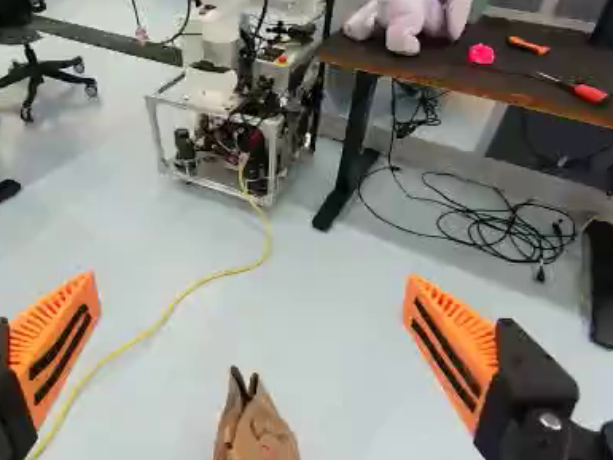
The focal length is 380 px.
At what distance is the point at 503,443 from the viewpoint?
124 mm

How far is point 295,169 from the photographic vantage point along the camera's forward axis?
1663 mm

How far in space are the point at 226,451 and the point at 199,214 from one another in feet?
3.06

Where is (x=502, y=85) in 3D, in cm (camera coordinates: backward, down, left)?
(-89.7, -32.7, -43.4)

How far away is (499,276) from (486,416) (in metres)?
1.36

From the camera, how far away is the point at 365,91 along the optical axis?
4.088 ft

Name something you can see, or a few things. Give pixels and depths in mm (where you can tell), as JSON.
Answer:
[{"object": "screwdriver", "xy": [589, 91], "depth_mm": 870}, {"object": "purple plush toy", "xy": [416, 3], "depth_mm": 971}, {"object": "yellow cable", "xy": [188, 293]}]

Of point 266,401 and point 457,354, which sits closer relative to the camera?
point 457,354

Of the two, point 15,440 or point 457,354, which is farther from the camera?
point 457,354

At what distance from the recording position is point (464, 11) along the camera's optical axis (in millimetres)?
1030

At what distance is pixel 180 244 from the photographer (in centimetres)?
129.2

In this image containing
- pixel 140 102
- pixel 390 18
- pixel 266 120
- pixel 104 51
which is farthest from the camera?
pixel 104 51

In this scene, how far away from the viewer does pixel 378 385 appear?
1047 millimetres

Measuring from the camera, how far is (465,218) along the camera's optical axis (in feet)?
5.09

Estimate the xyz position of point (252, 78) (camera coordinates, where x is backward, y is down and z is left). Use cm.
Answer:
(-127.4, -52.4, 18.9)

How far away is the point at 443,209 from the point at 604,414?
2.544 feet

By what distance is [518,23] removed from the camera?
126.8cm

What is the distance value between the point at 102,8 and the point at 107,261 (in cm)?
305.4
